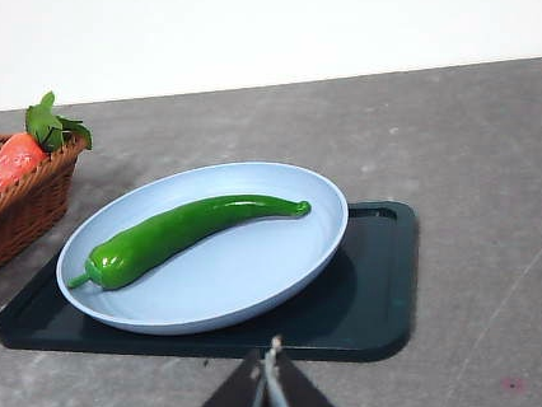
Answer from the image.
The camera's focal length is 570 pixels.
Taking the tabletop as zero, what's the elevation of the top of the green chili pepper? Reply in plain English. Measured up from the tabletop, the highest point of the green chili pepper is at 1.3 inches.
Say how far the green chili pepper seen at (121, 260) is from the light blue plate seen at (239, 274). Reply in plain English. The real-world distance between the green chili pepper seen at (121, 260) and the light blue plate seen at (239, 274) is approximately 3.1 inches.
